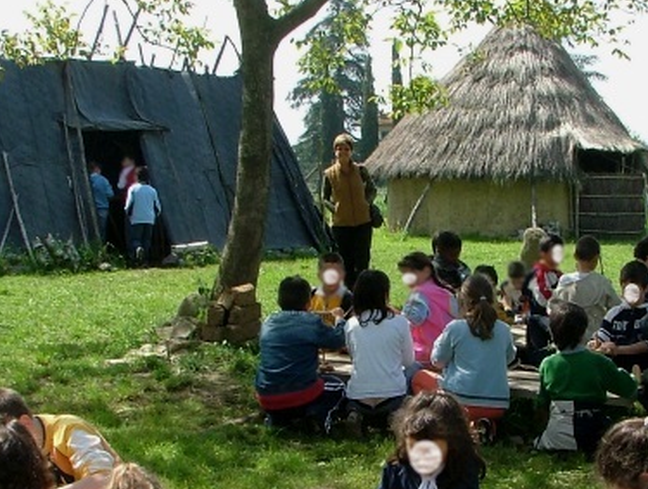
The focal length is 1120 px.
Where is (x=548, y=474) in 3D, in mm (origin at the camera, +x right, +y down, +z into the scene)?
(1356, 1390, 6632)

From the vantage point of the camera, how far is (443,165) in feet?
77.5

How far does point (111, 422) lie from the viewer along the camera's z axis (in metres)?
7.87

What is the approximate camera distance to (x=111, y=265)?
55.8 feet

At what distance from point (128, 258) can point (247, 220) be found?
25.6ft

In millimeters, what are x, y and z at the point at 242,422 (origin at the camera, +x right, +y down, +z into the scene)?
(-565, 1240, 7850)

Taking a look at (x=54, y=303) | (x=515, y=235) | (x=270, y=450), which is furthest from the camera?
(x=515, y=235)

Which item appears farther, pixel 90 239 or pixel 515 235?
pixel 515 235

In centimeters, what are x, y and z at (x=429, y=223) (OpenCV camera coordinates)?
(228, -45, 2432)

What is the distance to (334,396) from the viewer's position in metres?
7.55

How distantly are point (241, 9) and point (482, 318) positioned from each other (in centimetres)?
416

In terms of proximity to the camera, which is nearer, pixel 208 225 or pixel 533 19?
pixel 533 19

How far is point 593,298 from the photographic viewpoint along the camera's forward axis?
832cm

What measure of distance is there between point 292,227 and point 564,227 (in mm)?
6719

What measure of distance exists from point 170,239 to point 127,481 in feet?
47.3

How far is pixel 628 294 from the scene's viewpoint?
773 cm

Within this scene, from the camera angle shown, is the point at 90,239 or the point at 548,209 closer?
the point at 90,239

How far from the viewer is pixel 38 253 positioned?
54.8 feet

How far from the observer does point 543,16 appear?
10.7 m

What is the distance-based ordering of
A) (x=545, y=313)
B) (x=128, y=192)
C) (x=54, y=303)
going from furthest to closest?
(x=128, y=192)
(x=54, y=303)
(x=545, y=313)

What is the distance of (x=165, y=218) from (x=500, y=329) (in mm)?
11712

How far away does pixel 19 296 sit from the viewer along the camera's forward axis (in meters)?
13.7

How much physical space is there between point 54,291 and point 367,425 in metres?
7.70
